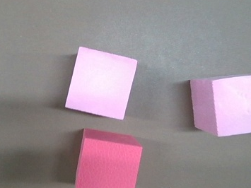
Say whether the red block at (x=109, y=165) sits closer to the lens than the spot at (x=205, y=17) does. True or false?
true

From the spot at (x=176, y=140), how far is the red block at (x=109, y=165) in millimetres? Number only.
108

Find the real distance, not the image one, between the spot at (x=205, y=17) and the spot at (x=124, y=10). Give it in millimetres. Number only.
99

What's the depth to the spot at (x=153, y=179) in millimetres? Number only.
343

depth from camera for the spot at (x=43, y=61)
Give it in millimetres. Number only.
315

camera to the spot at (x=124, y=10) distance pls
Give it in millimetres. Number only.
325

